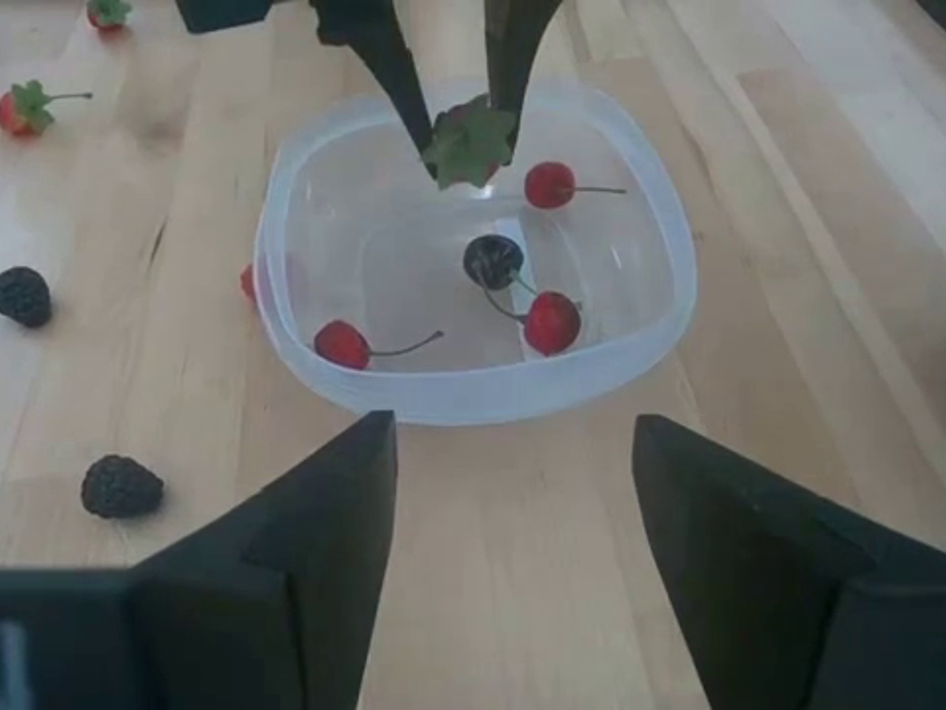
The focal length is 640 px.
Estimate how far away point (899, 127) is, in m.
0.349
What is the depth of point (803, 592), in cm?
6.4
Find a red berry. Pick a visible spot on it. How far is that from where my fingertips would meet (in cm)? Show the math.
Where the fingertips would meet: at (516, 464), depth ≈ 10.9 cm
Red berry: at (552, 324), depth ≈ 26.4 cm
Forward = object depth - fingertip depth = 26.4 - 10.9 = 15.5 cm
Right of the fingertips ≈ 3.0 cm
Down from the fingertips ≈ -3.1 cm
Straight-line distance = sqrt(forward^2 + right^2 + down^2) = sqrt(15.5^2 + 3.0^2 + (-3.1)^2) = 16.1 cm
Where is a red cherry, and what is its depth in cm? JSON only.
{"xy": [552, 188], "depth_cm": 30.9}
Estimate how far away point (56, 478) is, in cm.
25.1
